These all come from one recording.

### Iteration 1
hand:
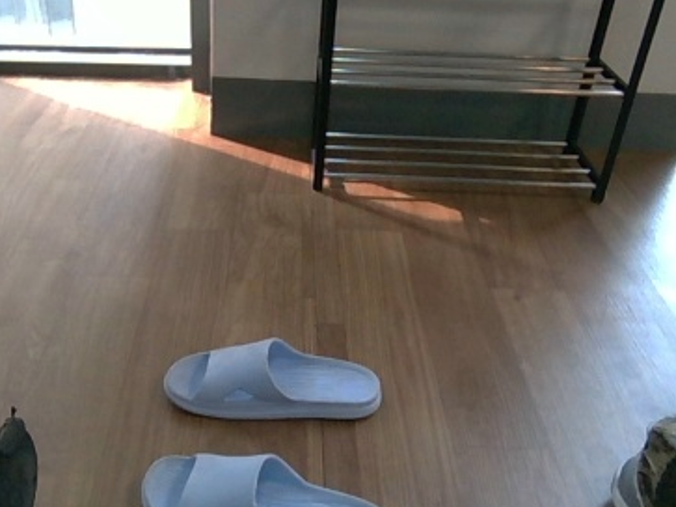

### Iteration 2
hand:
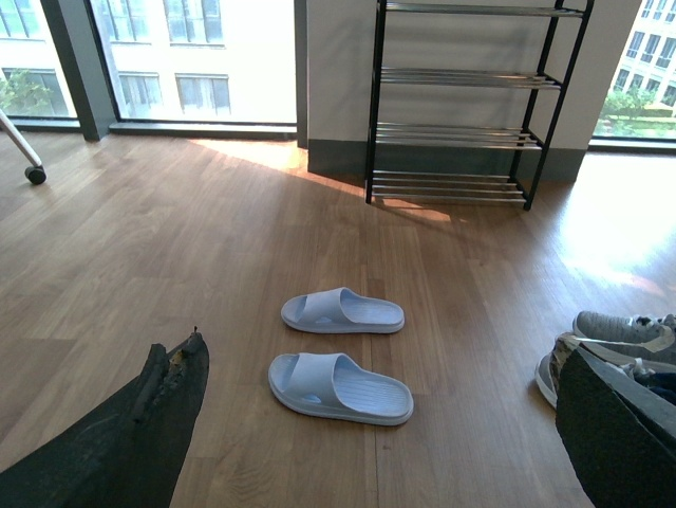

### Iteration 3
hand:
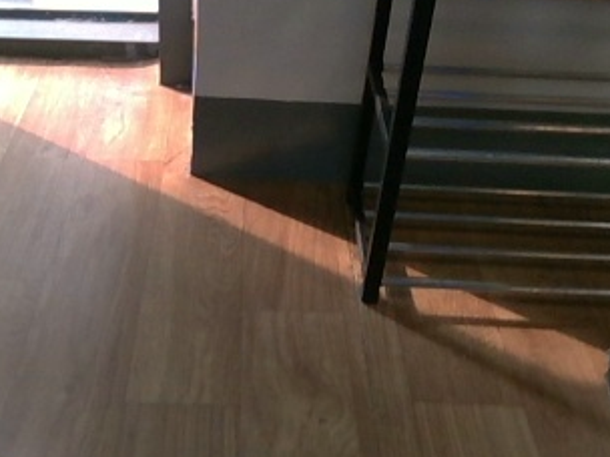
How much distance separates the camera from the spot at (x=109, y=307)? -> 31.7 inches
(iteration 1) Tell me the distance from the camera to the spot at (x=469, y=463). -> 30.1 inches
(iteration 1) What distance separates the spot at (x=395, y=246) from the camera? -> 43.9 inches
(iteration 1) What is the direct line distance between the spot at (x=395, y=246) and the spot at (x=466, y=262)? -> 4.1 inches
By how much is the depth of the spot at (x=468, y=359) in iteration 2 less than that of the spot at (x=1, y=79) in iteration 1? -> 38.5 inches
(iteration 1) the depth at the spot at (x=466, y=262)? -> 43.0 inches
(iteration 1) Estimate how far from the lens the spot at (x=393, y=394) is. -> 33.2 inches
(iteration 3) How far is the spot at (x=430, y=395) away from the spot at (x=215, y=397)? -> 7.7 inches
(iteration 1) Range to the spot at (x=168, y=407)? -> 31.3 inches
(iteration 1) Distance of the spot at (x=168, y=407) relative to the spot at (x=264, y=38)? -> 29.8 inches
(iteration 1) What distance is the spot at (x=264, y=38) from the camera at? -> 51.9 inches
